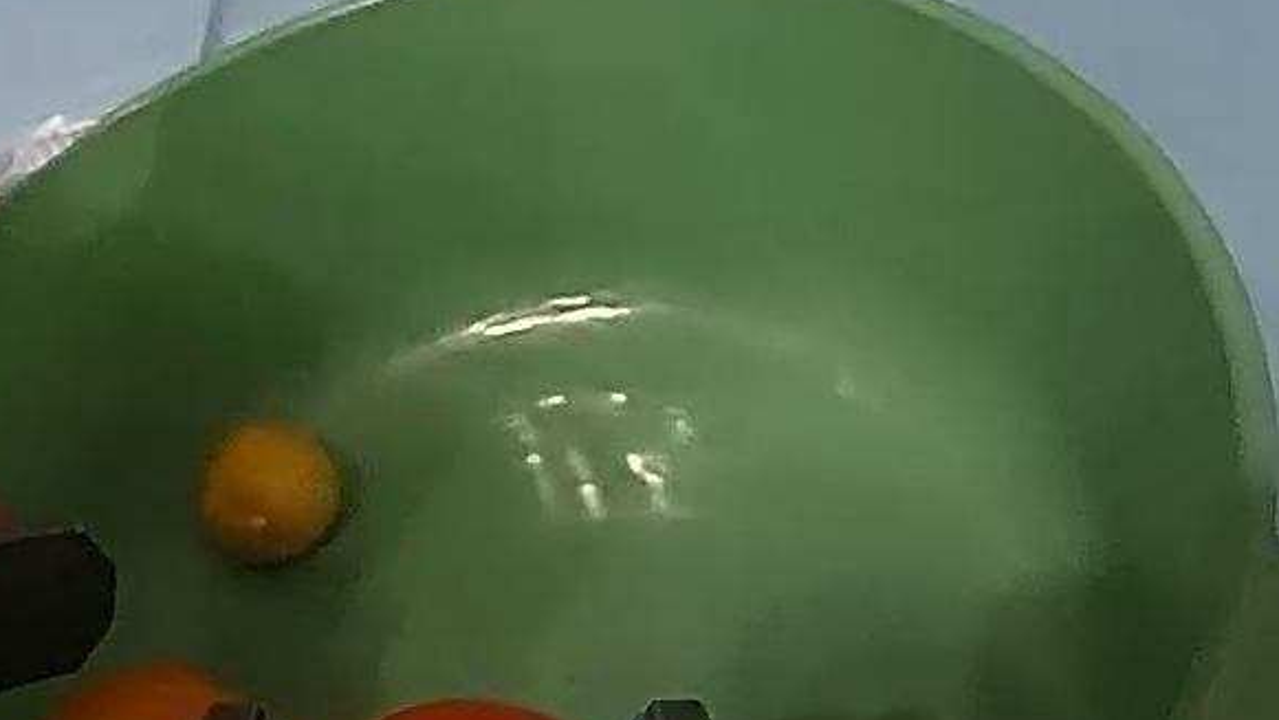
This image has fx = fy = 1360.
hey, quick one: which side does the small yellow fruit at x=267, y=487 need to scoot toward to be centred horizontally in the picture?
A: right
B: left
A: right
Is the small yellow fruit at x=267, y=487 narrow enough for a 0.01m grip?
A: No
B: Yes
A: No
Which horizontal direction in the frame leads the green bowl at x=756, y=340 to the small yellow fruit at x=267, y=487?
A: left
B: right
A: left
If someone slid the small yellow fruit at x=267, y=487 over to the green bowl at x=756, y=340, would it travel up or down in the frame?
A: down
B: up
B: up
